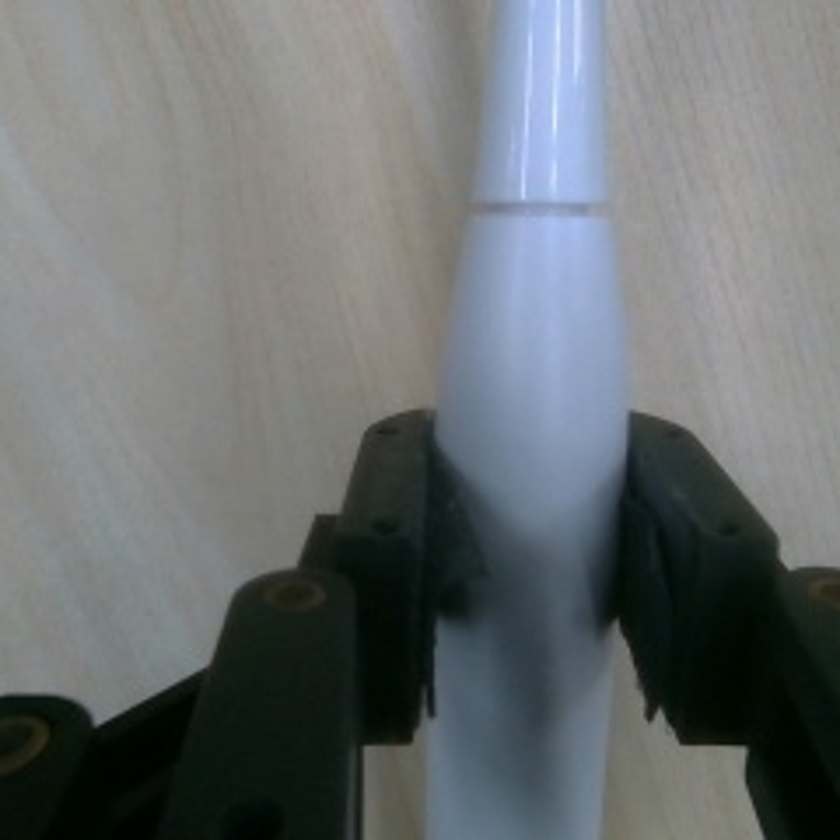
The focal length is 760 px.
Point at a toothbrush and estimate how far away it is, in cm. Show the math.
Position in the image: (530, 411)
Edges: (439, 418), (624, 422)
Size in pixels = √((624 - 439)² + (422 - 418)²) = 185 px
Actual size ≈ 2.1 cm
Depth = focal length · actual size / size in pixels = 760 · 2.1 / 185 = 8.6 cm
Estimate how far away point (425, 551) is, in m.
0.075
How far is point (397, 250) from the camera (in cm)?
12.3
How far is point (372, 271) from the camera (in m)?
0.123
